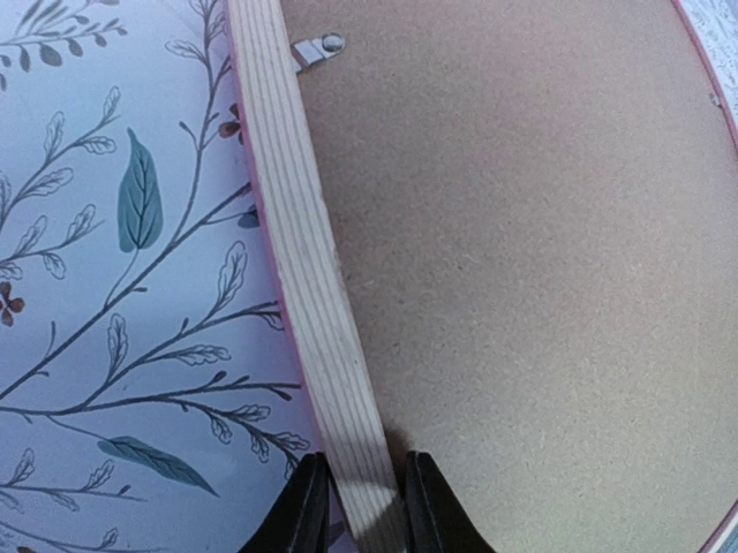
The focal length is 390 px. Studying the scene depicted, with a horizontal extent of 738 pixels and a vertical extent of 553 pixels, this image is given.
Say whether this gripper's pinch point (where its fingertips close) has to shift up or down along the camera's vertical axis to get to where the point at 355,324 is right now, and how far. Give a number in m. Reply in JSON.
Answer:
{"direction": "up", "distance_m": 0.039}

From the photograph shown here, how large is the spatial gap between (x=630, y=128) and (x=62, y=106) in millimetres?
214

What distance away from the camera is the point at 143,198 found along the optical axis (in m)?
0.09

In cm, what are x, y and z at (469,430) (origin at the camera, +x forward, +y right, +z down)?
(10.8, 3.1, 4.8)

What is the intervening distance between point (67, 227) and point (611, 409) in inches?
7.49

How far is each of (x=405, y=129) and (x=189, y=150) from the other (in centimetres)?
6.3

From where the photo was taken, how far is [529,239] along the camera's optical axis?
12.0 centimetres

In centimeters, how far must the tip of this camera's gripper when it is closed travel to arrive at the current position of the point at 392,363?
3.0

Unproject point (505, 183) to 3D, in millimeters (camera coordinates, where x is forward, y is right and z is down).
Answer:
(120, 45, -28)

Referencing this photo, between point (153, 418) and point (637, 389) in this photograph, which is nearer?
point (153, 418)

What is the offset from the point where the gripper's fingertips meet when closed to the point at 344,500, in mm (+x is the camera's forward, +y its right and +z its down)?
(-4, -6, 7)

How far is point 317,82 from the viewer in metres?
0.11

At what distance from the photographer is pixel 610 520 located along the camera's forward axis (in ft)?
0.40

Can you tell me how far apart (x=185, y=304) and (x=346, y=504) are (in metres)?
0.07

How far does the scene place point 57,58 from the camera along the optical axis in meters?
0.09

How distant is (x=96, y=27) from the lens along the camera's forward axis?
0.09 metres

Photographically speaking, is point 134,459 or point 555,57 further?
point 555,57

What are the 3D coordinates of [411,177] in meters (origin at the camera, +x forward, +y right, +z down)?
(0.112, 0.013, -0.027)

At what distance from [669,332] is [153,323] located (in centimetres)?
19.2

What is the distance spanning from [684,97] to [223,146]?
0.23 m

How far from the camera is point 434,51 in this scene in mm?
118

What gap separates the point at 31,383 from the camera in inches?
3.07

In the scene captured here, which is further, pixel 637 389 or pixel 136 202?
pixel 637 389

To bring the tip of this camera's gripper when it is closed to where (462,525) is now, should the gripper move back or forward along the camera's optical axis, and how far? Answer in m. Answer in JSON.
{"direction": "back", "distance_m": 0.033}

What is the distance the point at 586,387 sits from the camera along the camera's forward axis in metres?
0.12
